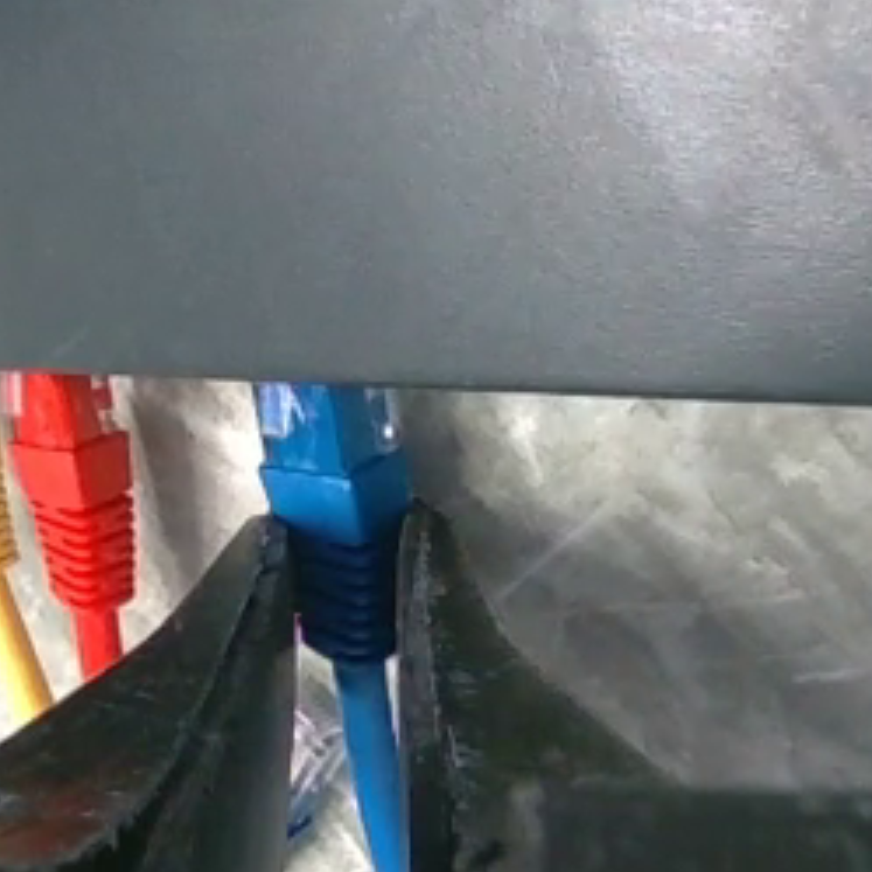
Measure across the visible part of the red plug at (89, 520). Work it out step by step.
Real size ~ 1.2 cm
Opposite edges: (35, 528), (132, 514)
Apparent size = sqrt((132 - 35)**2 + (528 - 514)**2) = 98 px
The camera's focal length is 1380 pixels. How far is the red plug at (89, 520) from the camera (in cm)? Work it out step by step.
Depth = focal length * real size / apparent size = 1380 * 1.2 / 98 = 16.9 cm
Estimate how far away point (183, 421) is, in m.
0.175
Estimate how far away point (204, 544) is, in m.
0.179
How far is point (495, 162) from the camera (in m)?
0.103
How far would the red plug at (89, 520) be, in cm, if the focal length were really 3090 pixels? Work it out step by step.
Depth = focal length * real size / apparent size = 3090 * 1.2 / 98 = 37.8 cm
